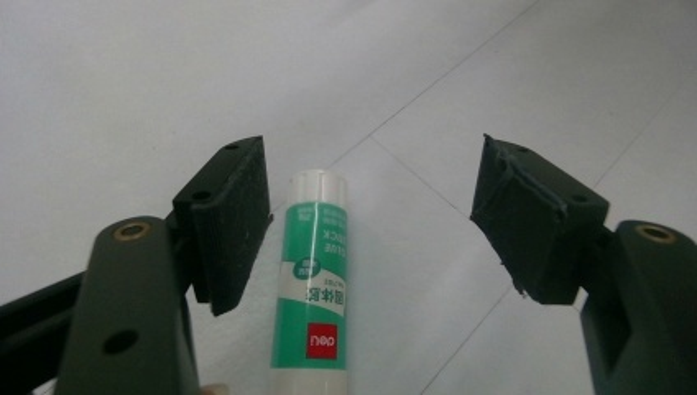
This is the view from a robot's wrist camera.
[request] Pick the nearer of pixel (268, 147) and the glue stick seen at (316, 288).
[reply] the glue stick seen at (316, 288)
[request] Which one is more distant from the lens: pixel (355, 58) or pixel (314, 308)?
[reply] pixel (355, 58)
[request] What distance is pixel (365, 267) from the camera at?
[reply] about 5.8 in
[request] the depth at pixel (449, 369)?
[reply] about 5.1 in
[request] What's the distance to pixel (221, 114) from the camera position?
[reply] about 7.3 in
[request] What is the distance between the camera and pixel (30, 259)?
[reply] about 5.9 in
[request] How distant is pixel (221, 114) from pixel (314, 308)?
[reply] about 4.7 in
